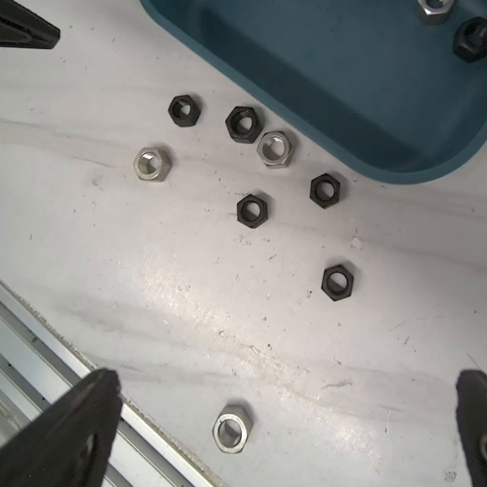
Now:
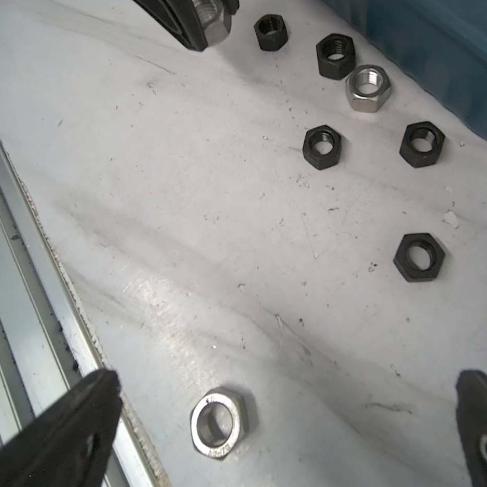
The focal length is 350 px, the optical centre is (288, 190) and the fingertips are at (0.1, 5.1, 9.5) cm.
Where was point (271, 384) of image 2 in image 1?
[259, 393]
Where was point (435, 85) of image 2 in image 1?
[325, 145]
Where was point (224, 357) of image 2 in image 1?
[224, 385]
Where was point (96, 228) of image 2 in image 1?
[98, 319]
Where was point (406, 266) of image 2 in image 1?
[331, 288]
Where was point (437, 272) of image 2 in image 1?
[352, 287]
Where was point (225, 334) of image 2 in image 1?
[219, 369]
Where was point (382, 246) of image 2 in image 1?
[313, 276]
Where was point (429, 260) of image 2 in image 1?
[345, 280]
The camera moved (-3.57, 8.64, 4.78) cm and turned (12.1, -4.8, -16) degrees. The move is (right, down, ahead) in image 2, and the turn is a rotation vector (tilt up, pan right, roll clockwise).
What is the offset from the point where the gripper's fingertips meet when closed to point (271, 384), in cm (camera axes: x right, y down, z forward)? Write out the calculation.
Same point in image 1: (259, 393)
Lens distortion: small, but non-square pixels can throw off triangulation
Depth by eye ≈ 16.8 cm
Right of the camera ≈ -0.8 cm
Down from the camera ≈ 8.7 cm
Offset = (right, down, depth) − fingertips = (-0.8, 8.7, 16.8) − (0.1, 5.1, 9.5) = (-0.9, 3.6, 7.3) cm
Is that point where the fingertips would close? no
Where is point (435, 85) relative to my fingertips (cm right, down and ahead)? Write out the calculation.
Same point in image 1: (325, 145)
Lens distortion: small
Corrected for the turn = (325, 145) rotated by (-12.1, 4.8, 16) degrees = (355, 234)
Parallax in y = 234 − 85 = 149 px
Pixels from centre = 234 − 190 = 44 px
Depth = (focal length × move down − pixels from centre × move ahead) / parallax = (350 × 8.64 − 44 × 4.78) / 149 = (3024 − 210.32) / 149 = 2813.68 / 149 = 18.9 cm
Right of the camera ≈ 8.0 cm
Down from the camera ≈ -5.3 cm
Offset = (right, down, depth) − fingertips = (8.0, -5.3, 18.9) − (0.1, 5.1, 9.5) = (7.9, -10.4, 9.4) cm
Is that point where the fingertips would close? no
